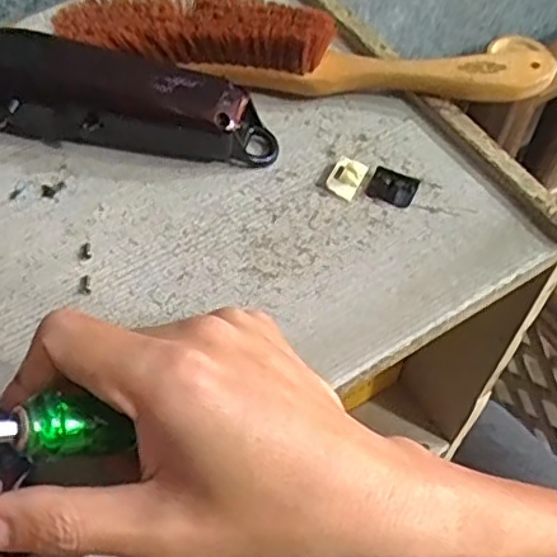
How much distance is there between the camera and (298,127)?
0.384 m

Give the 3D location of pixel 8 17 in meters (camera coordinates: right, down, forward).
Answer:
(-0.180, -0.174, 0.463)

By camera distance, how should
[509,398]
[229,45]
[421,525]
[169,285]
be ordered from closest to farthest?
1. [421,525]
2. [169,285]
3. [229,45]
4. [509,398]

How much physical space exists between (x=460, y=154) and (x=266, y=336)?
165mm

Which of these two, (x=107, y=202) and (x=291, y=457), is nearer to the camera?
(x=291, y=457)

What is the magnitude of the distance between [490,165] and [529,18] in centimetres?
55.2

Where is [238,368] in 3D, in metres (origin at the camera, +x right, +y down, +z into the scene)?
(-0.014, 0.031, 0.246)

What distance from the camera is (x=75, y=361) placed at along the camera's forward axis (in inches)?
9.31

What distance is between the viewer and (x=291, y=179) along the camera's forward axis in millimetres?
365

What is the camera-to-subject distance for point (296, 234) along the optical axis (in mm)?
348

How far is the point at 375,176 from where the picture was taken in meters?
0.362

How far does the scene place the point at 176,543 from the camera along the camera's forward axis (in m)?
0.234

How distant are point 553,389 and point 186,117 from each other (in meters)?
0.809

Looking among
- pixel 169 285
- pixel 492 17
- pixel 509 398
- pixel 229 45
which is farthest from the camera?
pixel 509 398

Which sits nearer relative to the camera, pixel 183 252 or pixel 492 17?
pixel 183 252

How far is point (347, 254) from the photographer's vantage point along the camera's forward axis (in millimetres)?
341

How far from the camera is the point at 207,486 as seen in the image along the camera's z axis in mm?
233

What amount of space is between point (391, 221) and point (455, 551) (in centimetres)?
15.6

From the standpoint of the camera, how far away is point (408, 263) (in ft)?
1.112

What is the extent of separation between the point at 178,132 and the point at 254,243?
6.8 cm

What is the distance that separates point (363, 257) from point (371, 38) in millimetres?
145

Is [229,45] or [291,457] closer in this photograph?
[291,457]

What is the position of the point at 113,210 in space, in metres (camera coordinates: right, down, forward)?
(-0.084, -0.035, 0.357)
